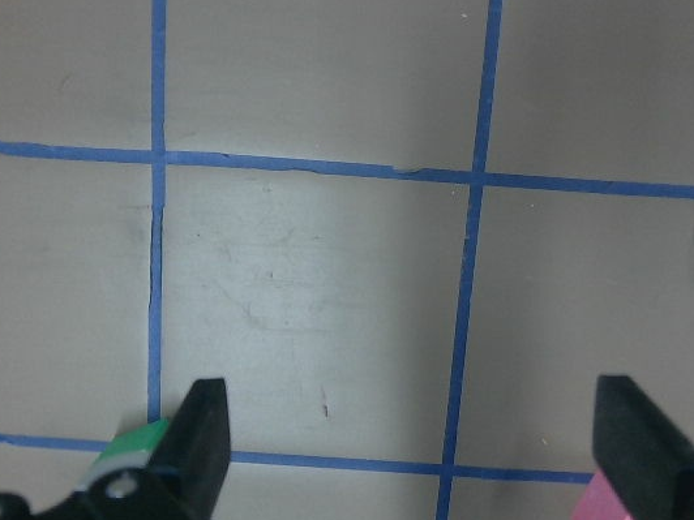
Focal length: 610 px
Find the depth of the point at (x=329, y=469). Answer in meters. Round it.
Somewhere near 0.50m.

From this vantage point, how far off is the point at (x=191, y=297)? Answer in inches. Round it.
The depth is 19in.

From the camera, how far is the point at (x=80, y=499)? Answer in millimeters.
Roughly 99mm.

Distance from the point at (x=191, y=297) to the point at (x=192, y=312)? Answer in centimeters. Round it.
approx 1cm

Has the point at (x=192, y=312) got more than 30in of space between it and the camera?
no

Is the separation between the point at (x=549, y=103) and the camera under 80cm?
yes

